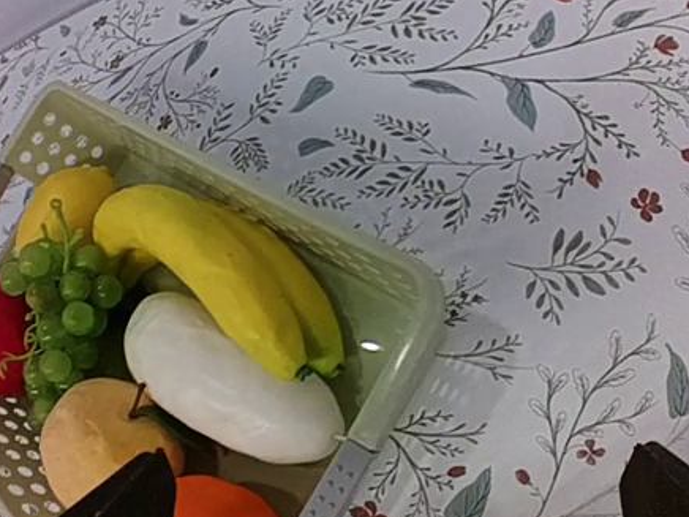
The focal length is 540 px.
How far do the arm's fingertips sit from the rounded bright yellow fruit seen at (81, 188)? Roughly is fine. Answer: 28 centimetres
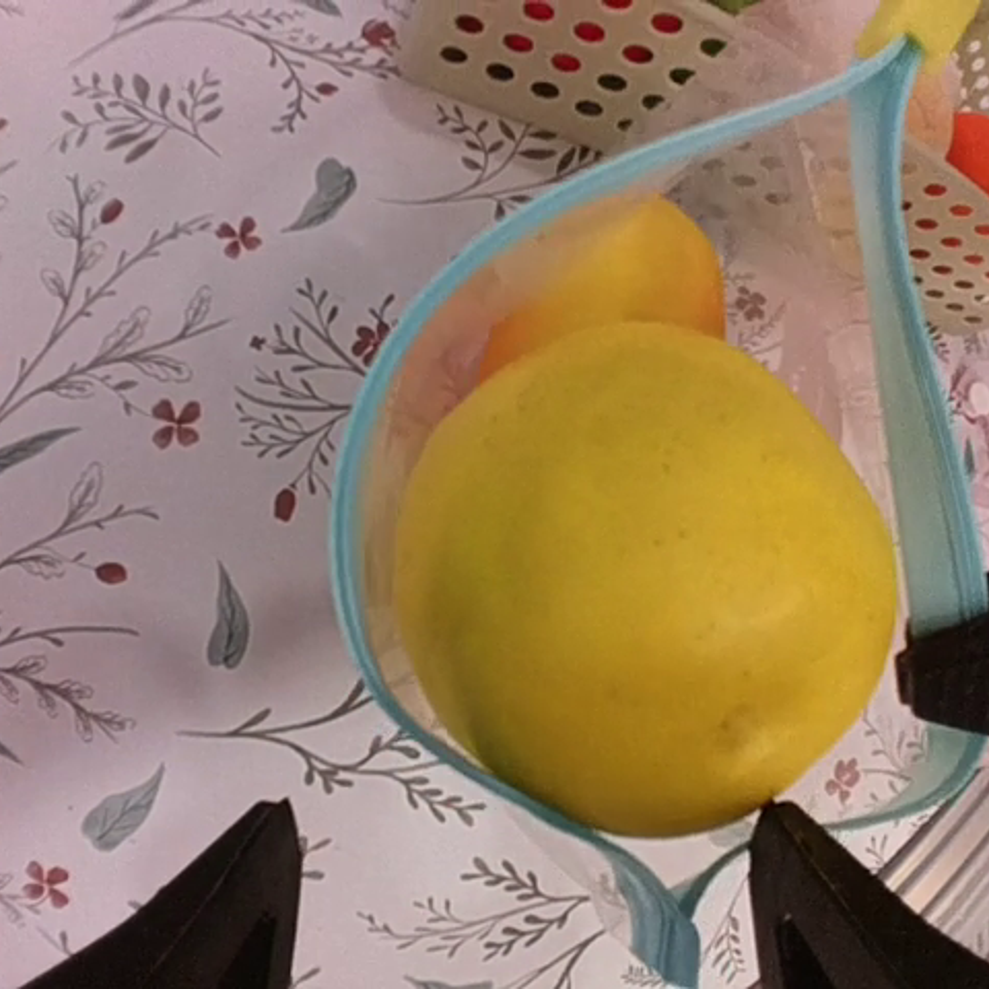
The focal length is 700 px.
How far do the arm's fingertips sit from the yellow fruit seen at (645, 586)? Roughly is fine. Answer: 4 centimetres
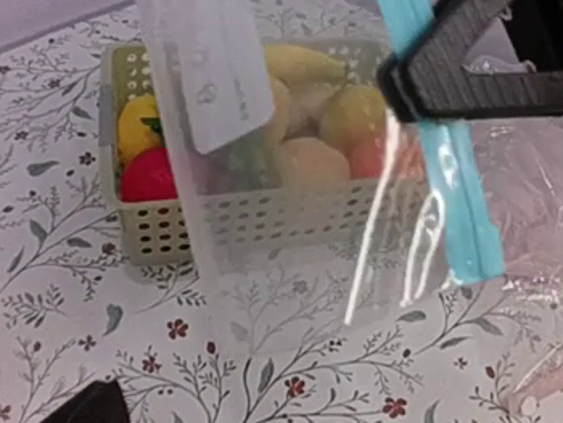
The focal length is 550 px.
How far do the arm's fingertips sit from the basket seen at (320, 221)? Roughly is fine. Answer: 7 centimetres
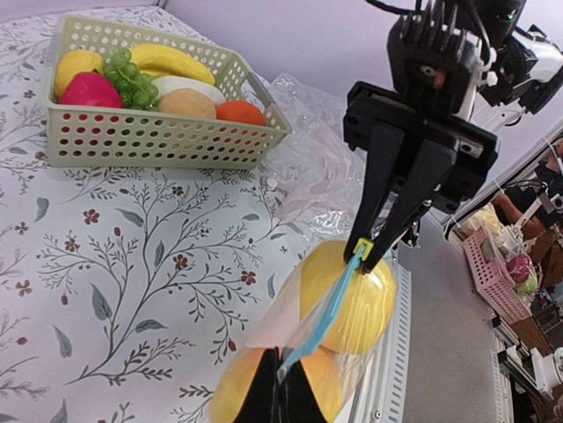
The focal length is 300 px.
How far do the arm's fingertips sit from the round yellow fruit seen at (366, 312)? Roughly is fine. Answer: 8 centimetres
